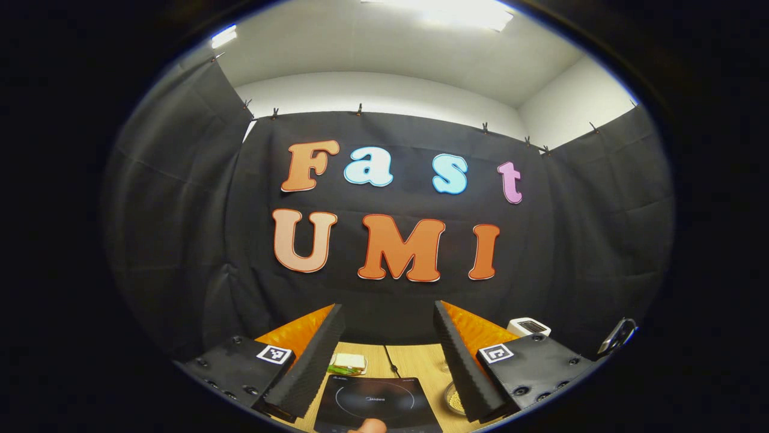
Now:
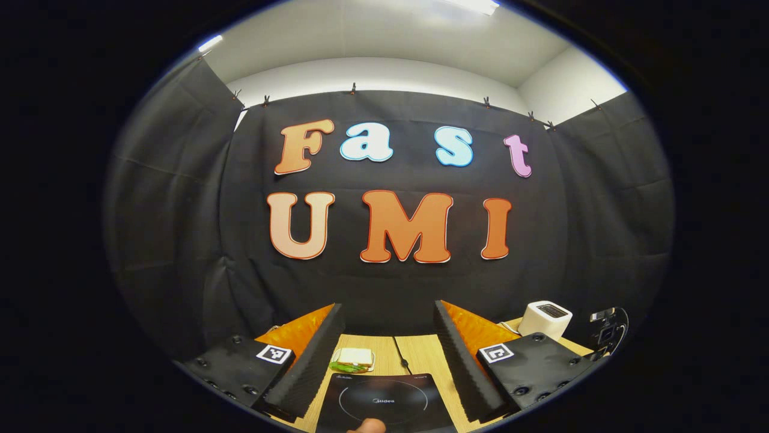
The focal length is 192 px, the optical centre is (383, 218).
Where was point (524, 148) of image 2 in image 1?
[516, 175]
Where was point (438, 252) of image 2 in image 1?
[429, 272]
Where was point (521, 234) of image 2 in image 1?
[508, 256]
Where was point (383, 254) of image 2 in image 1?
[379, 271]
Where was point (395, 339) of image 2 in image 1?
[386, 347]
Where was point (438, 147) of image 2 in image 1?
[435, 174]
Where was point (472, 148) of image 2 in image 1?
[467, 176]
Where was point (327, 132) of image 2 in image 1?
[332, 153]
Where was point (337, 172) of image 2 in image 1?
[340, 194]
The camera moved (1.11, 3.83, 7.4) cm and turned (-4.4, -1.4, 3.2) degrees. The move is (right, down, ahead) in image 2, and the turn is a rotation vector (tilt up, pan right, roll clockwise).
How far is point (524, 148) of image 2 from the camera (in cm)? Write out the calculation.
Same point in image 1: (516, 175)
Lens distortion: too large to triangulate
Depth ≈ 76.1 cm
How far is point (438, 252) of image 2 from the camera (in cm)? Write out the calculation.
Same point in image 1: (429, 272)
Lens distortion: too large to triangulate
Depth ≈ 72.1 cm
